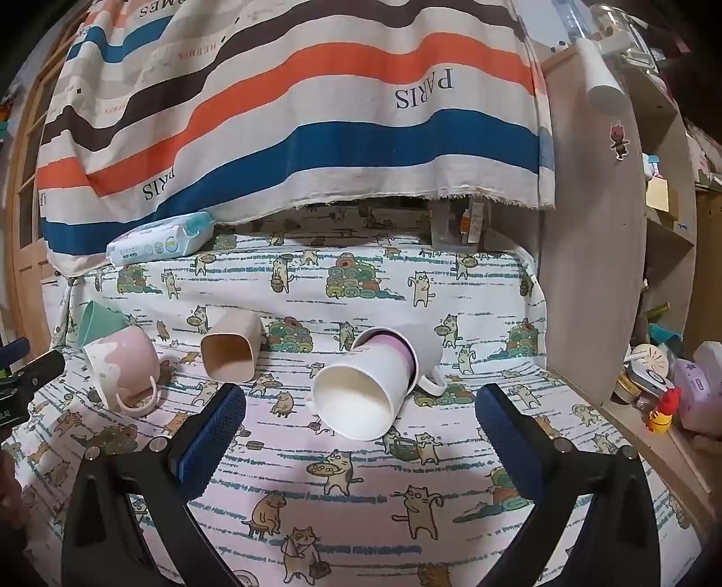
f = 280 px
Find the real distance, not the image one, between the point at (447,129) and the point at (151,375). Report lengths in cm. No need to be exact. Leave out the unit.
48
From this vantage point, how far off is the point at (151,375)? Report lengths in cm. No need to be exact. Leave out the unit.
26
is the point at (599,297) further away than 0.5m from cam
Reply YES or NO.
NO
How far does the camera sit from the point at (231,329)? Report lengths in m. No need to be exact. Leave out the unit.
0.32
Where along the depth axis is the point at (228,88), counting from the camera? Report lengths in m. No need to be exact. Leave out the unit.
0.32
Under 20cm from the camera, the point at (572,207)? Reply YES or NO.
NO
